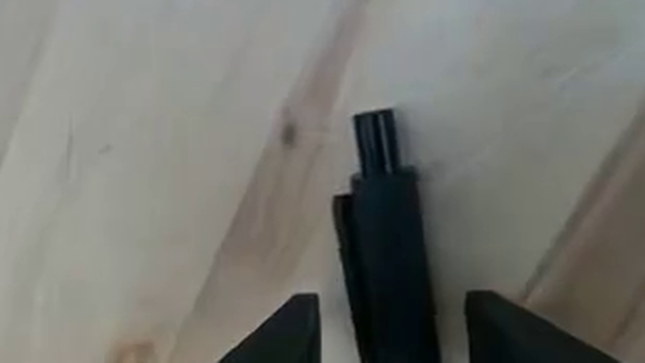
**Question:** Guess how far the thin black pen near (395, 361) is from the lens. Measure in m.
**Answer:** about 0.109 m

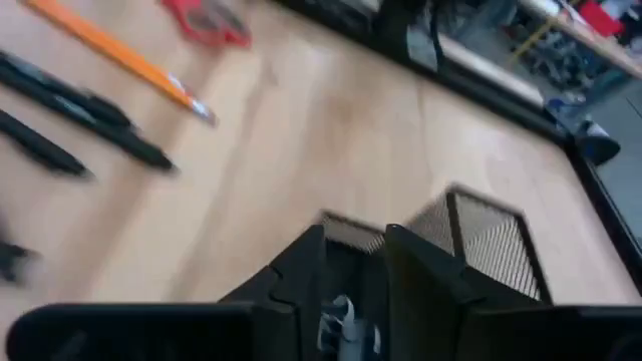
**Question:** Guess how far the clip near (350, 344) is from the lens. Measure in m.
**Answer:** about 0.183 m

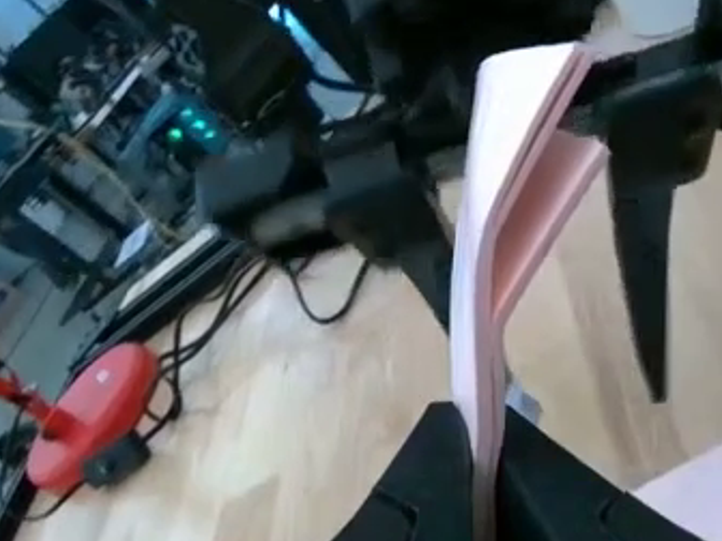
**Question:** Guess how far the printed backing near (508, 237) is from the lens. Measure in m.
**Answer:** about 0.095 m

